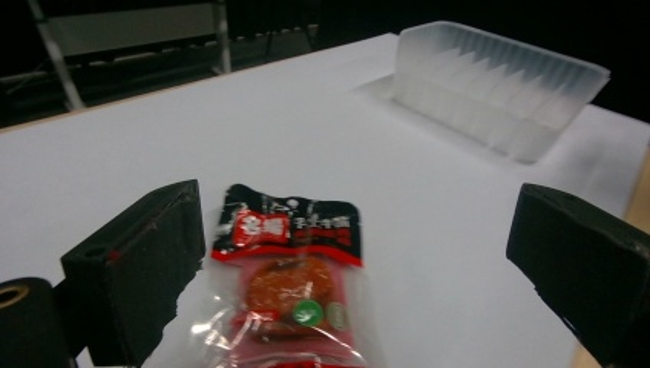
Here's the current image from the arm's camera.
### How far from the camera would you say the point at (201, 315) is? In cm, please. Format: JSON
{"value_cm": 21.3}

### How far from the camera would you say the packet @ (288, 284) is? In cm, please. Format: JSON
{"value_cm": 21.4}

### How far from the camera would you say the point at (92, 86) is? In cm, please. Format: JSON
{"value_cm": 167.8}

### How far from the camera would you say the point at (411, 322) is? In cm, please. Format: JSON
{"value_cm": 22.5}

### How far from the camera would you say the point at (42, 187) is? In cm, please. Format: JSON
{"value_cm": 28.3}

### How far from the camera would you say the point at (449, 267) is? In cm, please. Format: JSON
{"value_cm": 26.5}

